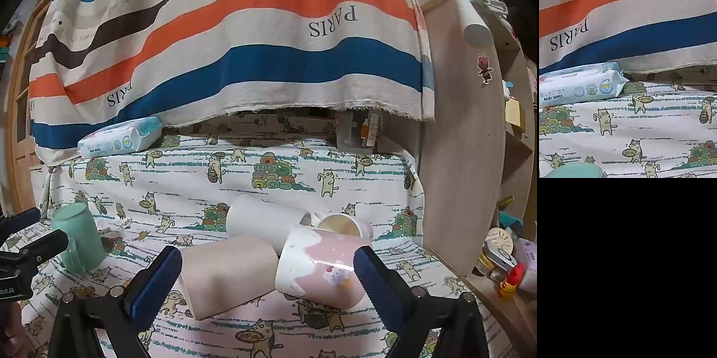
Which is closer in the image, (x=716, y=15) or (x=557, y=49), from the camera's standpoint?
(x=716, y=15)

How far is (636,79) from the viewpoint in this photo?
0.482 metres

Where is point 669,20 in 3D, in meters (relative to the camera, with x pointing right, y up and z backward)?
(0.080, 0.148, -0.368)

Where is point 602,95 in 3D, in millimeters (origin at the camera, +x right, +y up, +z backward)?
(-46, -10, -336)

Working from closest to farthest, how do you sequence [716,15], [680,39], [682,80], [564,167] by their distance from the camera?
[564,167], [716,15], [680,39], [682,80]

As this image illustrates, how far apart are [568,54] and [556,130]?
0.623 feet

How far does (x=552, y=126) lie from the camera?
326mm

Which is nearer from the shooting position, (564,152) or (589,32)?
(564,152)

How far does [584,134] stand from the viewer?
33.2 centimetres

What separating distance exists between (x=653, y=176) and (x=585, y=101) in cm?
19.2

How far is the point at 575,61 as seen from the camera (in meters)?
0.430

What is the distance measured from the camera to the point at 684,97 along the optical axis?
0.340 metres

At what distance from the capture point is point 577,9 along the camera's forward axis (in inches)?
16.22

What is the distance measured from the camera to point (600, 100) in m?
0.343

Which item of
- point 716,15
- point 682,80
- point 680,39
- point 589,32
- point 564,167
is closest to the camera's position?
point 564,167

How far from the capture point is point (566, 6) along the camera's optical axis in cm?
39.6

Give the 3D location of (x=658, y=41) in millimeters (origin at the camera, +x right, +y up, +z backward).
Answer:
(60, 103, -384)

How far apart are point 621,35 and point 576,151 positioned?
0.255 m

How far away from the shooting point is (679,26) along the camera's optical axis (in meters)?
0.367

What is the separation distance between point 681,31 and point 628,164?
0.967 ft

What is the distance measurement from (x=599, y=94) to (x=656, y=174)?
18.9 cm

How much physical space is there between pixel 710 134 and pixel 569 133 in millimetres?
281

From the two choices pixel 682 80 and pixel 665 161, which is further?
pixel 682 80
